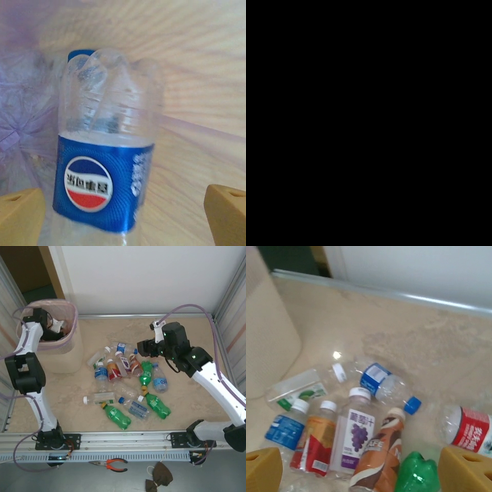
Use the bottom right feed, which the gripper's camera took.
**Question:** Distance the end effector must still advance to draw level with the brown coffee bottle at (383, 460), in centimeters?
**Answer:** 14.6

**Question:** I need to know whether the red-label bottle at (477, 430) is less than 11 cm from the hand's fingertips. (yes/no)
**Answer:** no

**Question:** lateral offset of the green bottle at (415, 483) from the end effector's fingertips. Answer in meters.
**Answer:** right: 0.077

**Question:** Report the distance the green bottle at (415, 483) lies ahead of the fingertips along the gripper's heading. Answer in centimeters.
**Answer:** 13.8

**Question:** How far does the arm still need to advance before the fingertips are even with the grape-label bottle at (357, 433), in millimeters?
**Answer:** 211

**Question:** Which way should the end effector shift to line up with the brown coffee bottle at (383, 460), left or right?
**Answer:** right

